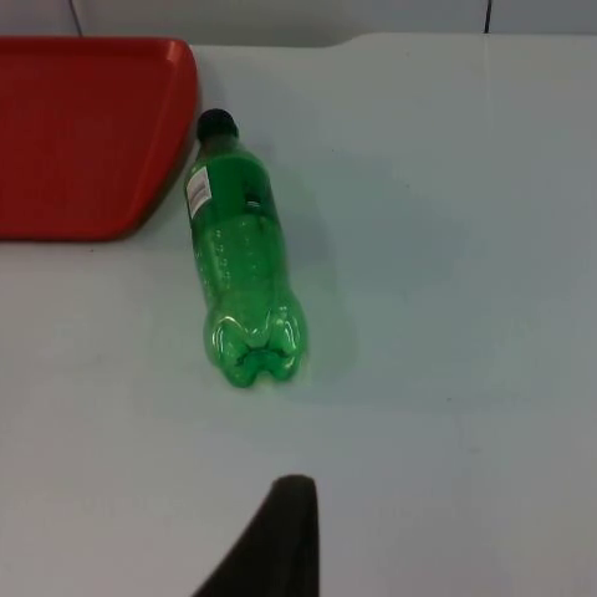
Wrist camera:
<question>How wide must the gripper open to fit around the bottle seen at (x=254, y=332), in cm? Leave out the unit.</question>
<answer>5.8</answer>
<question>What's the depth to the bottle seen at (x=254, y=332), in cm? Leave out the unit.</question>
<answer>44.7</answer>
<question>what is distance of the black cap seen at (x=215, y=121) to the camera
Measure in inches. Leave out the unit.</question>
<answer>22.8</answer>
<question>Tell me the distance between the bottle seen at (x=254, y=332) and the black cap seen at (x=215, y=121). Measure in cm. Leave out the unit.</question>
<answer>21.3</answer>
